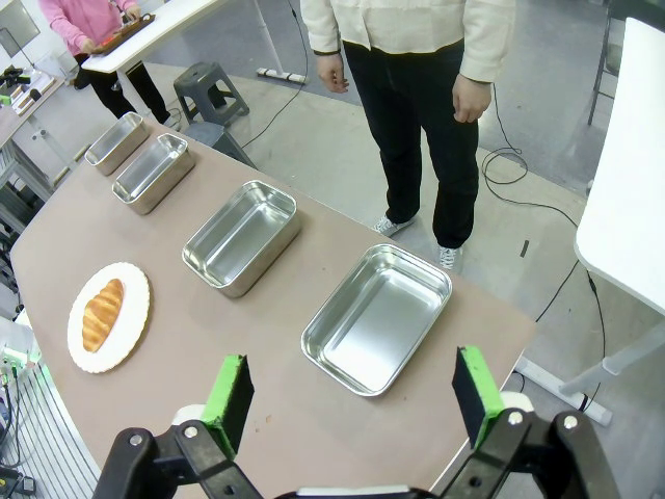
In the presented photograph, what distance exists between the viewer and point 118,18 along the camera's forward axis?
1.613m

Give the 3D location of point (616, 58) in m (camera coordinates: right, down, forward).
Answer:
(1.525, -1.069, 1.382)

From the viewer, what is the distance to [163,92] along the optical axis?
115.88 inches

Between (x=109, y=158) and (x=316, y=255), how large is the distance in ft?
2.144

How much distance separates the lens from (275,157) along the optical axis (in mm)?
2110

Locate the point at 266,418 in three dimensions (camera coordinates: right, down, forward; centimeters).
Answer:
(-9.0, 21.6, 46.8)

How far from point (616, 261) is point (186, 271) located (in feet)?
2.340

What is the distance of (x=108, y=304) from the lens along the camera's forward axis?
0.600m

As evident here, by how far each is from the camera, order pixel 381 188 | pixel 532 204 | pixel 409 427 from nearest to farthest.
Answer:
pixel 409 427 < pixel 532 204 < pixel 381 188

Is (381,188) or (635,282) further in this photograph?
(381,188)

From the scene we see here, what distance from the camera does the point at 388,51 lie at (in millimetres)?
741

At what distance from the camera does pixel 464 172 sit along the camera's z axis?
108.8 cm

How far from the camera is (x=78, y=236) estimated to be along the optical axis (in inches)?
29.97

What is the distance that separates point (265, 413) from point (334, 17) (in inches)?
34.10

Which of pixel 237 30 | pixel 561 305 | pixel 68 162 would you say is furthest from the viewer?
pixel 237 30

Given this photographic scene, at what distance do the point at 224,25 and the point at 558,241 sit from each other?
388.8 centimetres

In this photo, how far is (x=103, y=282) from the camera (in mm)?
648

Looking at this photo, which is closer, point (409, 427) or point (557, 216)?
point (409, 427)

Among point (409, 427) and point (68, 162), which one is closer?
point (409, 427)

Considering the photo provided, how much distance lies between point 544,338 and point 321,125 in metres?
1.684

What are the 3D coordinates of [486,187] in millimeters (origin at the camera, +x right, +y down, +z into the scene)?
(728, -331, 1654)

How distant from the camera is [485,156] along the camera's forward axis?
1.753m

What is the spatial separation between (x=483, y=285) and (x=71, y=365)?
1402 millimetres
